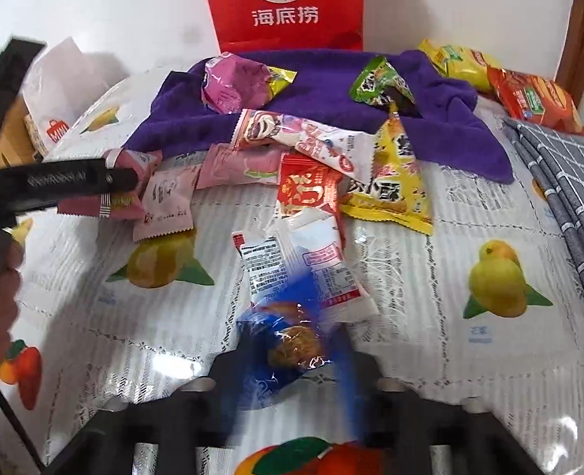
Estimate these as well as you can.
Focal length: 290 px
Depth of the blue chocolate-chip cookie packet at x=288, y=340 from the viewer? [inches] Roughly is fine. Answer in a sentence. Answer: The blue chocolate-chip cookie packet at x=288, y=340 lies at roughly 4 in from the camera.
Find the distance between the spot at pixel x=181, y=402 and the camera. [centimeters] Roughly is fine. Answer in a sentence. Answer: The range from the camera to the spot at pixel x=181, y=402 is 7 cm.
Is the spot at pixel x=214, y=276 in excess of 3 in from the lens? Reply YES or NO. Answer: YES
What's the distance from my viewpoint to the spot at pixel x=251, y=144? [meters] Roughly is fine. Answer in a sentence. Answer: From the viewpoint of this photo, the spot at pixel x=251, y=144 is 0.22 m away.
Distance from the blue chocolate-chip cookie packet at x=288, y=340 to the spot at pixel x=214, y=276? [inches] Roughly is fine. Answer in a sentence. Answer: The distance separating the spot at pixel x=214, y=276 and the blue chocolate-chip cookie packet at x=288, y=340 is roughly 3 in.
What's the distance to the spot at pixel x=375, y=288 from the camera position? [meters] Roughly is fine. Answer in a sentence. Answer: In this image, the depth of the spot at pixel x=375, y=288 is roughly 0.17 m.
